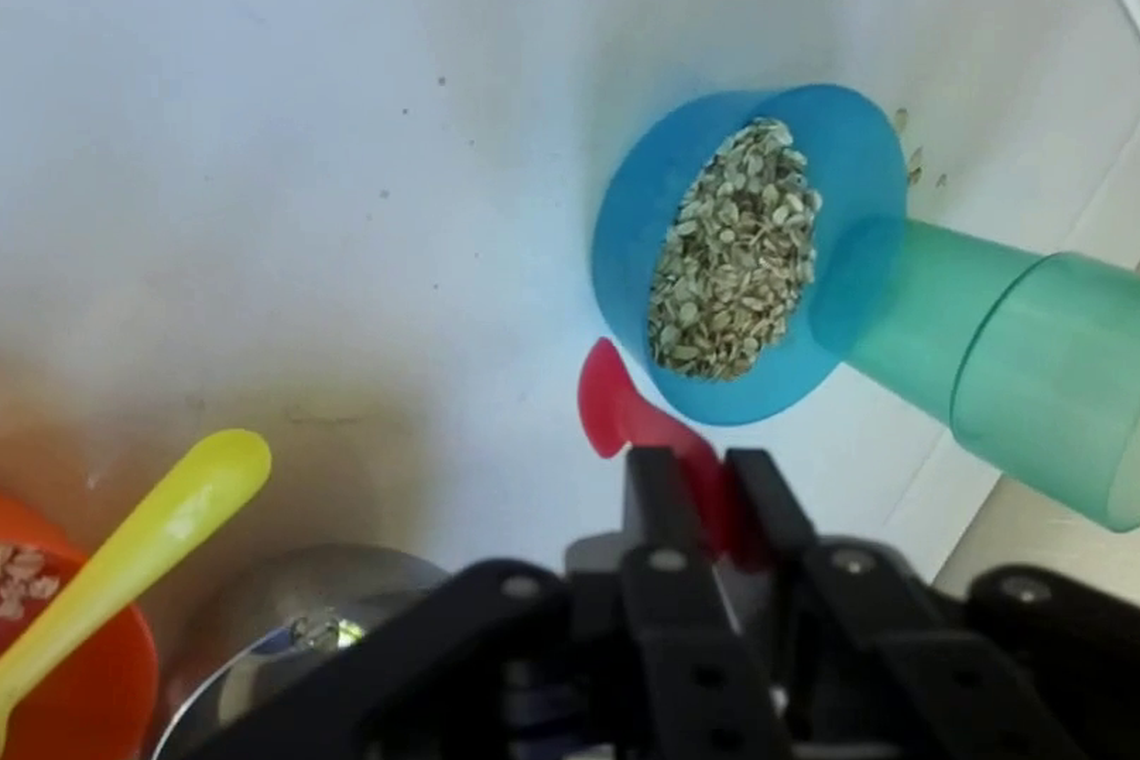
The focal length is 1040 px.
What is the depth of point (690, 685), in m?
0.10
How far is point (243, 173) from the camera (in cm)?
28.0
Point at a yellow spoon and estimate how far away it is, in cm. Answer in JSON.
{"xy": [218, 475], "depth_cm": 24.6}
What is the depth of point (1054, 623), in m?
0.11
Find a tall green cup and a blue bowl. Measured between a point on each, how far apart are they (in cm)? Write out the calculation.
Tall green cup: pixel (1078, 365), depth ≈ 34.2 cm
Blue bowl: pixel (845, 139), depth ≈ 37.5 cm
Gap in the image plane ≈ 10.6 cm
Depth gap = 37.5 - 34.2 = 3.3 cm
Total distance = √(gap in the image plane² + depth gap²) = √(10.6² + 3.3²) = 11.1 cm
